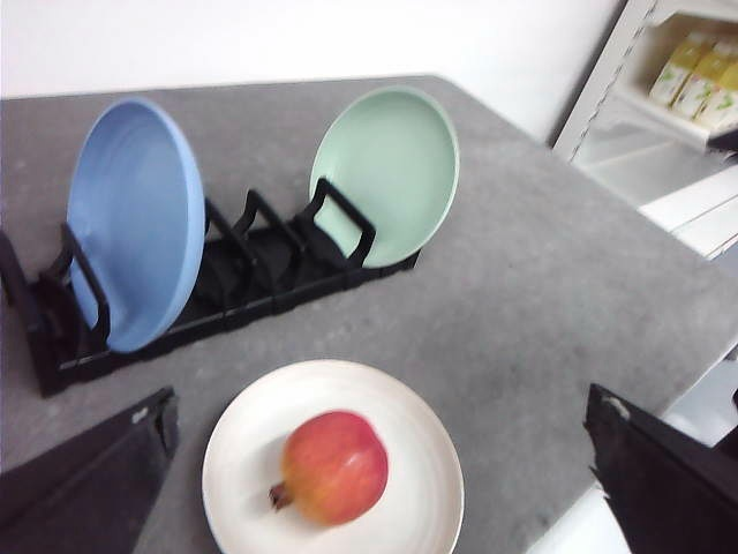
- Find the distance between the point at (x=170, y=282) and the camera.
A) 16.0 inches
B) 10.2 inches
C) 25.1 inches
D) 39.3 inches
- A)
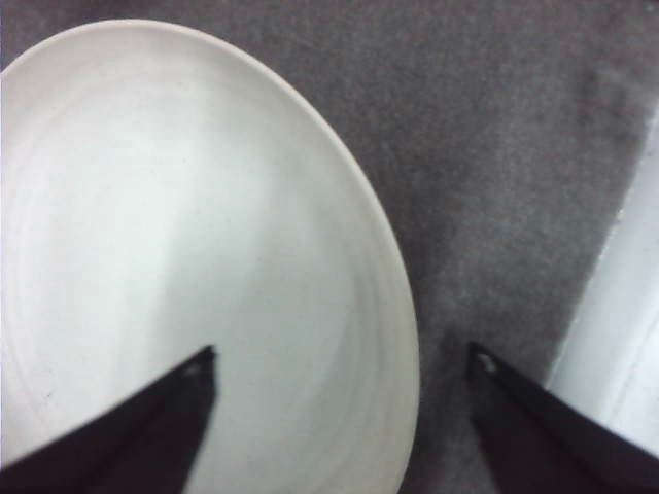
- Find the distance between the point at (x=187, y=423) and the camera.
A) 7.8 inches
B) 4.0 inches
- B)
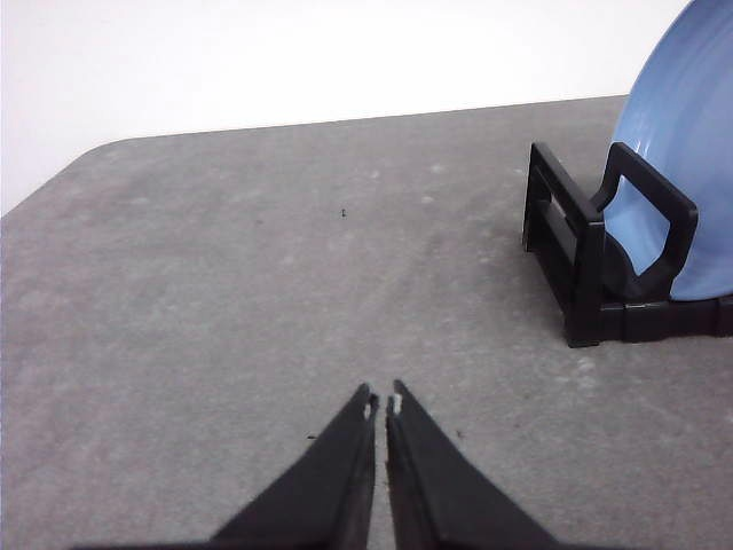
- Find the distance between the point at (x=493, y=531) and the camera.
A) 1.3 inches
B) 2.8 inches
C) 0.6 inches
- B)
